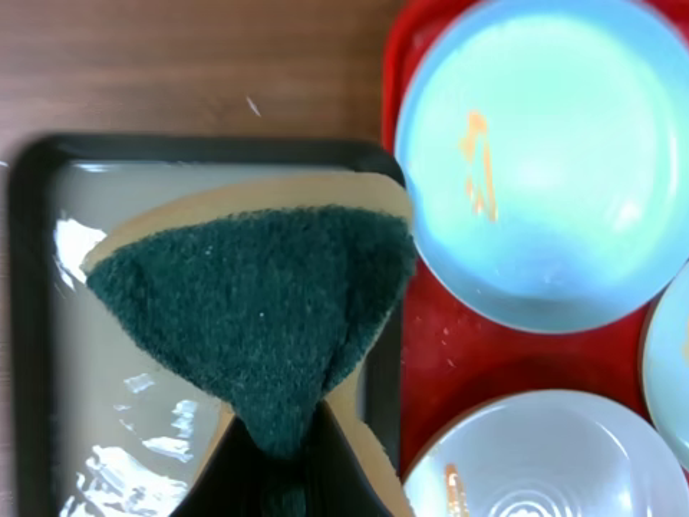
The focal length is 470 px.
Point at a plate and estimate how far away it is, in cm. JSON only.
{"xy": [551, 454], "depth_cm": 27.9}
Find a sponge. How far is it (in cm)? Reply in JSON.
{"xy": [249, 280], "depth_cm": 7.1}
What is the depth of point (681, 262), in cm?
26.4
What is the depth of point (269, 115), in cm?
25.7
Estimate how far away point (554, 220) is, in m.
0.270
